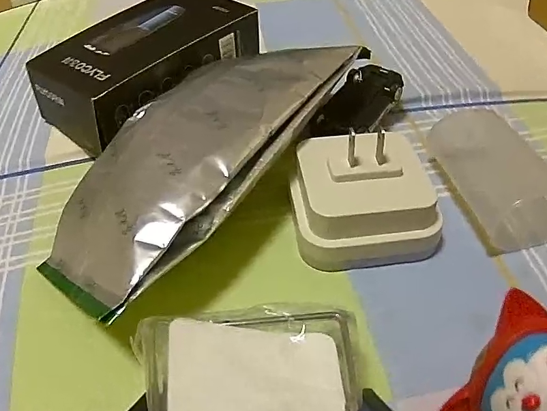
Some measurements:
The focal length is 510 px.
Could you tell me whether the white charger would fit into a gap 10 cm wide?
yep

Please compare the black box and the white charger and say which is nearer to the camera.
the white charger

